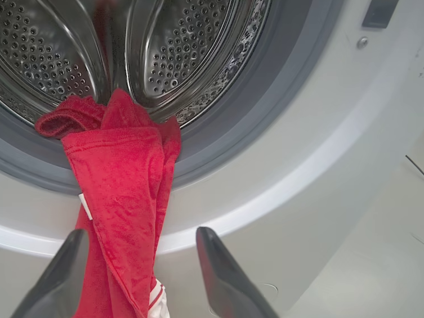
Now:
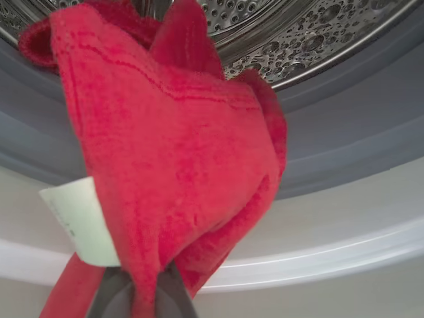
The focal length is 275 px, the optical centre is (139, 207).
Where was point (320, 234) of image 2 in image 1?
[237, 207]
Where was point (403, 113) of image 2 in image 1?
[240, 131]
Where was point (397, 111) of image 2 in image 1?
[238, 131]
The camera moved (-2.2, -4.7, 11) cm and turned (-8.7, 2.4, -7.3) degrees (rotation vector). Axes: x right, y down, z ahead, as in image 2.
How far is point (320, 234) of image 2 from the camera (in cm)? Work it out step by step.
Same point in image 1: (237, 207)
Lens distortion: small
With the camera's turn undone = (237, 207) rotated by (8.7, -2.4, 7.3) degrees = (227, 177)
Shift in x = 227 - 320 = -93 px
Pixels from centre = 227 - 139 = 88 px
Depth = (focal length × move right - pixels from centre × move ahead) / shift = (275 × (-2.2) - 88 × 11) / (-93) = (-605 - 968) / (-93) = -1573 / (-93) = 16.9 cm
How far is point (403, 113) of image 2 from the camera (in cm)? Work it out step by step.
Same point in image 1: (240, 131)
Lens distortion: too large to triangulate
Estimated depth ≈ 10.3 cm
